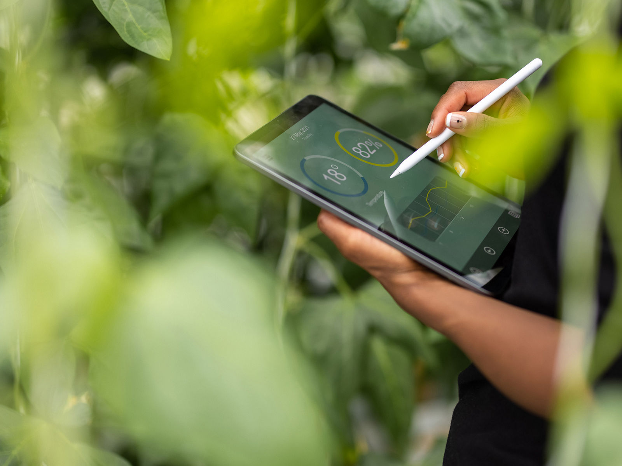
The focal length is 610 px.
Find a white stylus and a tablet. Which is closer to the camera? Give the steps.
White stylus: at (473, 109), depth ≈ 45.5 cm
Tablet: at (384, 202), depth ≈ 50.3 cm
Depths: 45.5 < 50.3
Closer to the camera: white stylus
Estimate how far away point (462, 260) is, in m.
0.487
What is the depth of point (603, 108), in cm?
22.1
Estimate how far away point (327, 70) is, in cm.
67.2
